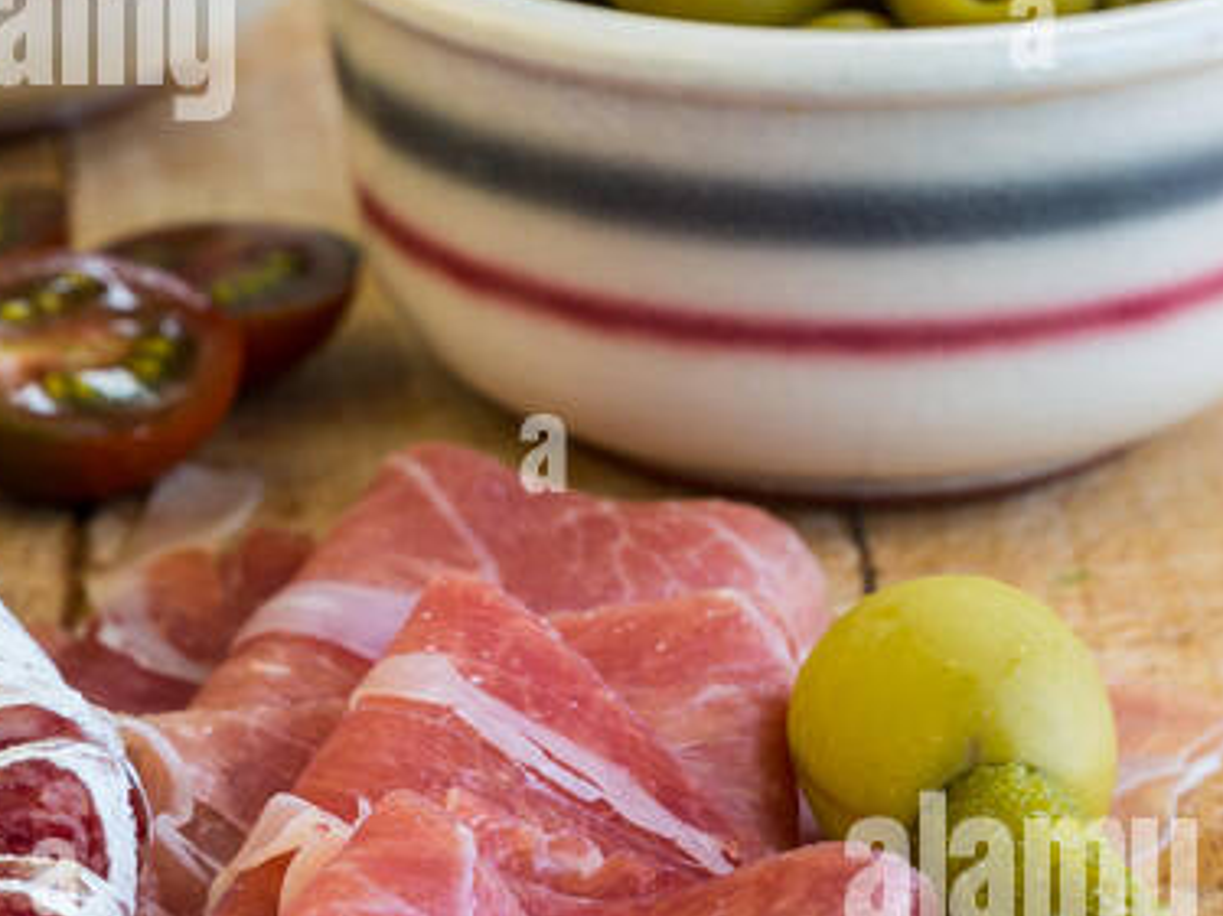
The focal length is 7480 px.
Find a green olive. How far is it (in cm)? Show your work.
Pixel: (947, 705)
Endpoints: (787, 718), (1100, 686)
Span in the image = √((1100 − 787)² + (718 − 686)²) = 315 px
Physical span ≈ 3.1 cm
Depth = focal length × physical span / span in the image = 7480 × 3.1 / 315 = 73.6 cm
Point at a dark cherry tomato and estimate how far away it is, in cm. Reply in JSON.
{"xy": [73, 373], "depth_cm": 83.0}
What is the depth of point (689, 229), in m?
0.80
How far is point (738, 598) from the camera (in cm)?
76.8
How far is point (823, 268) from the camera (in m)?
0.80
